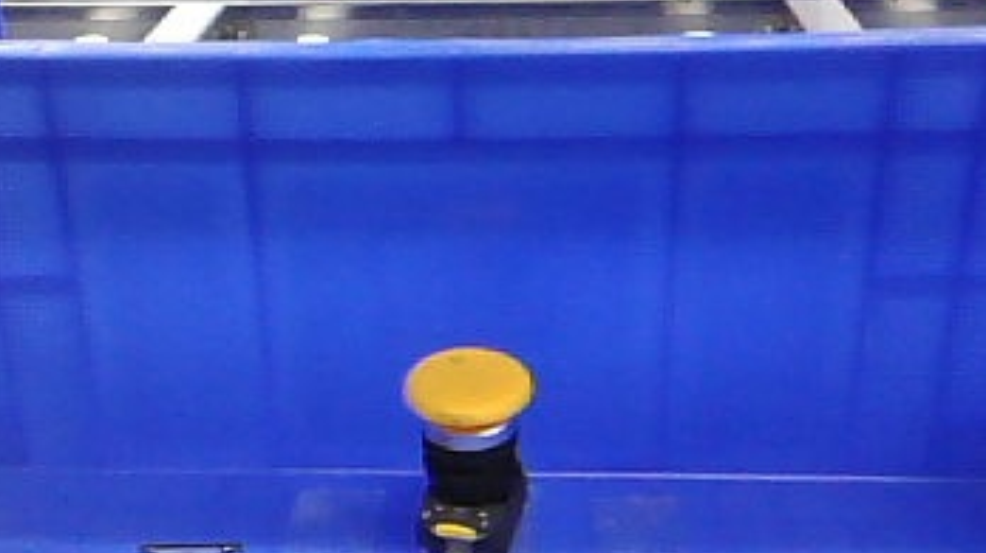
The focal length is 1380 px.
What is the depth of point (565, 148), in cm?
43.5
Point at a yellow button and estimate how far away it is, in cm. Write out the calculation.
Location: (466, 389)
Endpoints: (406, 388), (534, 388)
Span in pixels = 534 − 406 = 128 px
Physical span ≈ 3.7 cm
Distance from the camera = focal length × physical span ÷ span in pixels = 1380 × 3.7 ÷ 128 = 39.9 cm
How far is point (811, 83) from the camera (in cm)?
42.1
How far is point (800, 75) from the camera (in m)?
0.420
